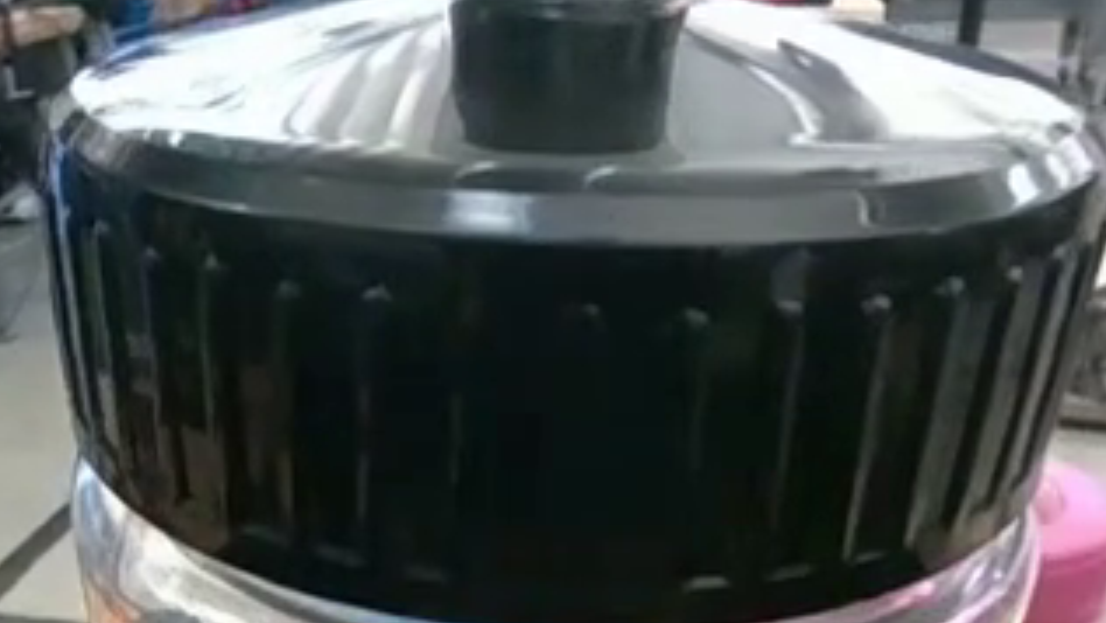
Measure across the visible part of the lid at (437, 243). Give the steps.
Real size ≈ 5.4 cm
Opposite edges: (64, 243), (1097, 243)
Size in the image = 1097 - 64 = 1033 px
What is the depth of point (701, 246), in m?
0.049
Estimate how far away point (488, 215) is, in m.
0.049
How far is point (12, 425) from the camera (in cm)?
275.9
